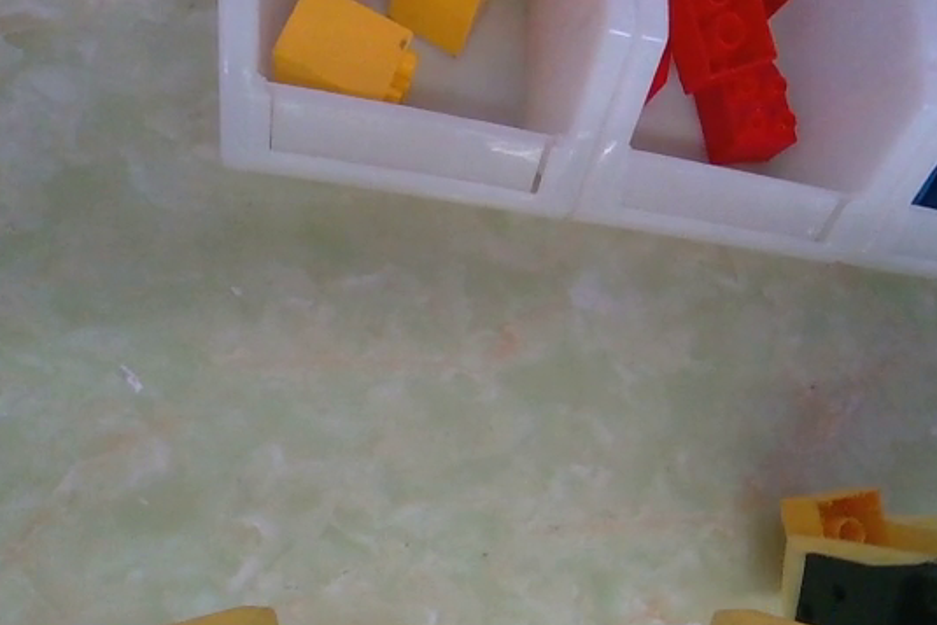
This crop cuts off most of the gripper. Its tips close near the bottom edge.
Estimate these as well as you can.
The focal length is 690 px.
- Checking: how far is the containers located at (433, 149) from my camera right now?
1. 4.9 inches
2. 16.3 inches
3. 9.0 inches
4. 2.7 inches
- 3
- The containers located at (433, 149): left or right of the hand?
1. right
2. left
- 2
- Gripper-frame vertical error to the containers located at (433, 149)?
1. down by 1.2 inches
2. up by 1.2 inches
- 2
